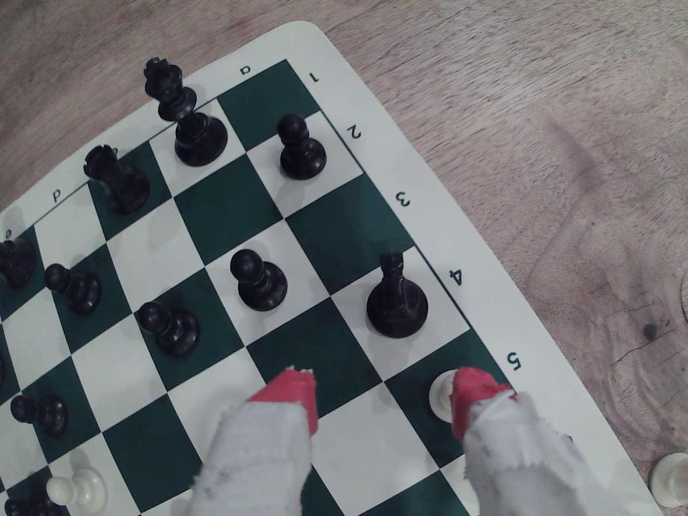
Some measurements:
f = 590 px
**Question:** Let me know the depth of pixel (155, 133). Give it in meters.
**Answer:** I'd say 0.257 meters.

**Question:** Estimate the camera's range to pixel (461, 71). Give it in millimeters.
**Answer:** I'd say 248 millimeters.

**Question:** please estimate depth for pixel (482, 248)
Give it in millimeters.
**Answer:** About 217 millimeters.

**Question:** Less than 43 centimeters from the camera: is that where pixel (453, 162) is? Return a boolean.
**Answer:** true

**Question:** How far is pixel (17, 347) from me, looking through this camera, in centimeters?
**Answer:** The depth is 22.9 centimeters.

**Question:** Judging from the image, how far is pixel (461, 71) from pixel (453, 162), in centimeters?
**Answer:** Roughly 4.9 centimeters in a straight line.

